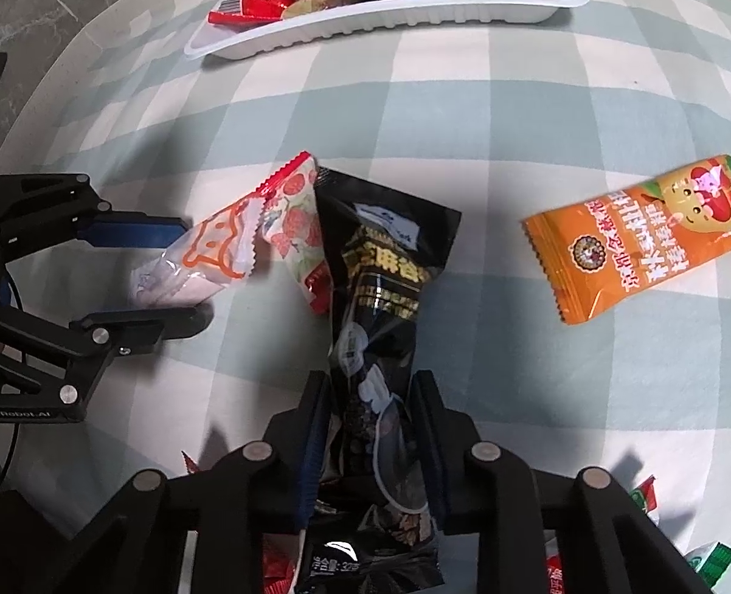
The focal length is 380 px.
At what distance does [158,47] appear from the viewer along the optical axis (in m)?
0.292

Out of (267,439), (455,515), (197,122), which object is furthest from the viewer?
(197,122)

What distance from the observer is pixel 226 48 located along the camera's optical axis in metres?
0.203

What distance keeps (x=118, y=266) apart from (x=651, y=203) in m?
0.281

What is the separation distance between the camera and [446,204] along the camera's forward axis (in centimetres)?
14.5

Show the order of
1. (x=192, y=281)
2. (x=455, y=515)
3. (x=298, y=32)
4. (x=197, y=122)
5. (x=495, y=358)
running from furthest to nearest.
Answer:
(x=197, y=122) → (x=298, y=32) → (x=192, y=281) → (x=495, y=358) → (x=455, y=515)

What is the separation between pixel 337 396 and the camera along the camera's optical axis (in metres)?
0.103

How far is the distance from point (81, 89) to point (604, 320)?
0.600 meters

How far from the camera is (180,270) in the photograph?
0.145 m

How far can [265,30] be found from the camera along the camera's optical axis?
181 mm

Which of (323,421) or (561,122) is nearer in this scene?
(323,421)

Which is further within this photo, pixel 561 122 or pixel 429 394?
pixel 561 122

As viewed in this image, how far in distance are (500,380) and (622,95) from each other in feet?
0.513

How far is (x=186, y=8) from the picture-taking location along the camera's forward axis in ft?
1.027

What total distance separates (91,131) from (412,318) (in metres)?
0.385

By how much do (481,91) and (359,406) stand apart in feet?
0.512

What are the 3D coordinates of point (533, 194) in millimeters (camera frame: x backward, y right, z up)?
(-136, 68, 41)

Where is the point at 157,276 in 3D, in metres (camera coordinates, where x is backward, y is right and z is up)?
(-0.153, -0.096, 0.009)

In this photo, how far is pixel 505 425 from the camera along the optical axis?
116 millimetres

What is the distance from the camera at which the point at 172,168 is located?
8.09 inches

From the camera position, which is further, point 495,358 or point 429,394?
point 495,358

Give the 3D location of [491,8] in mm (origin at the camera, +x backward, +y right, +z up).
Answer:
(-152, 70, 161)

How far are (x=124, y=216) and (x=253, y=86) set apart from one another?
12.1 centimetres
